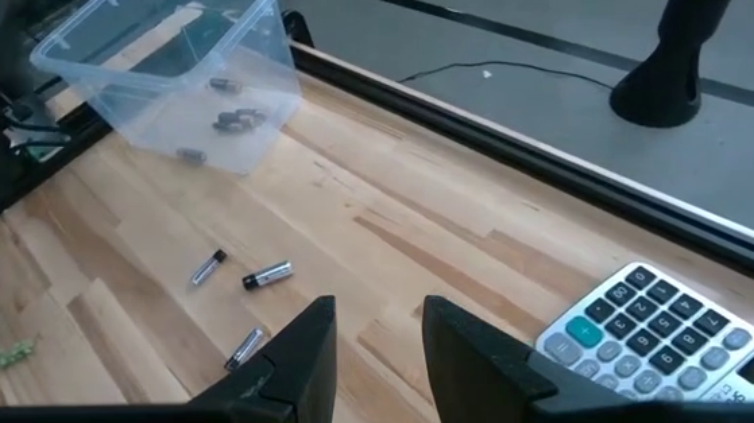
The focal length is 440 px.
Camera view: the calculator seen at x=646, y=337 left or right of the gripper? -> right
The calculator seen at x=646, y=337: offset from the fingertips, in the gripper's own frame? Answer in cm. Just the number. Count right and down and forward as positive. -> (20.2, 11.7, 16.7)
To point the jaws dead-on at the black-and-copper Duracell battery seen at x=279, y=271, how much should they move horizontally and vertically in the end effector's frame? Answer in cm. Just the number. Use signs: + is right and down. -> (-7.2, 12.0)
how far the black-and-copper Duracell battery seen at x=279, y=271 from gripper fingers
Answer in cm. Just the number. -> 31.7
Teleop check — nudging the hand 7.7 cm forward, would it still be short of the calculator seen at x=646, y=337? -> yes
